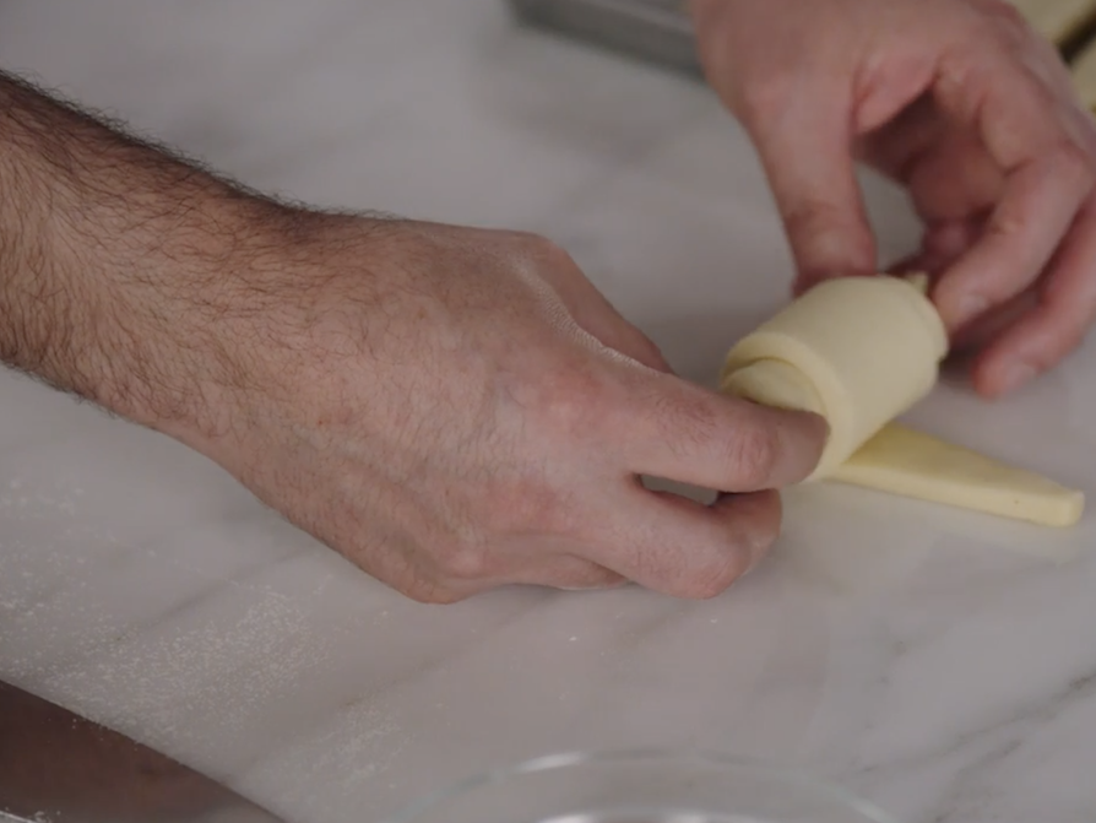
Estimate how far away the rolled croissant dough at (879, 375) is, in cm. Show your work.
Endpoints: (867, 276), (1047, 526)
Physical span ≈ 8.1 cm
Apparent span = √((1047 − 867)² + (526 − 276)²) = 308 px
Focal length ≈ 3150 px
Distance = focal length × physical span ÷ apparent span = 3150 × 8.1 ÷ 308 = 82.8 cm
